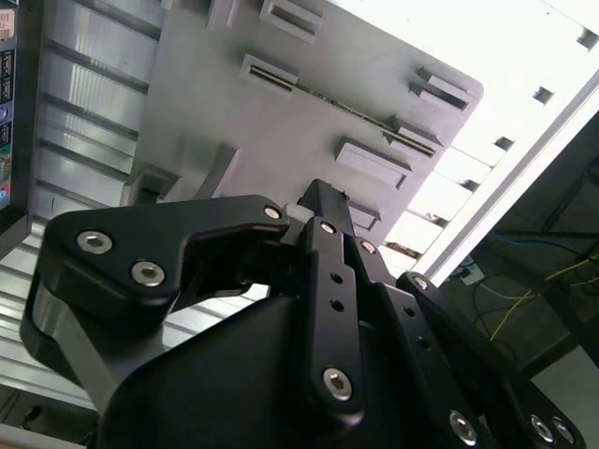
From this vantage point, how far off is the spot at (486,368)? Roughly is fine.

Roughly 10 cm

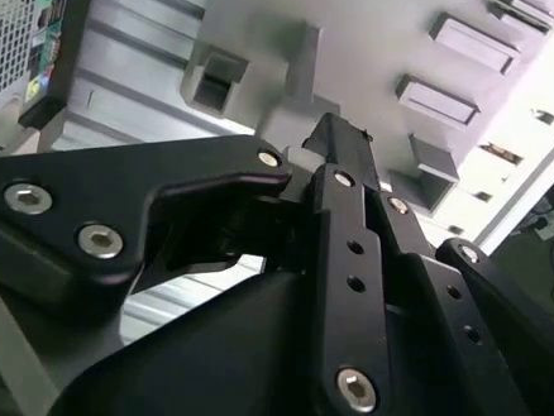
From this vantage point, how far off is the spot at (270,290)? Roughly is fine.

Roughly 9 cm

